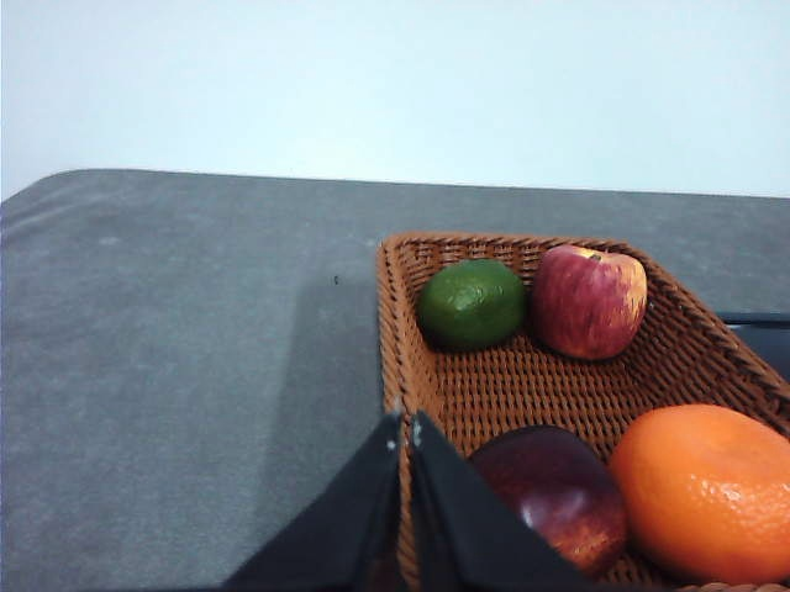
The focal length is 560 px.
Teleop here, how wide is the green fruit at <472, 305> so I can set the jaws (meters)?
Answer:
0.071 m
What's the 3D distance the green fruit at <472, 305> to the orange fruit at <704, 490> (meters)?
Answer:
0.166 m
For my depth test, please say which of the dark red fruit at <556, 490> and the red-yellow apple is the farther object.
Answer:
the red-yellow apple
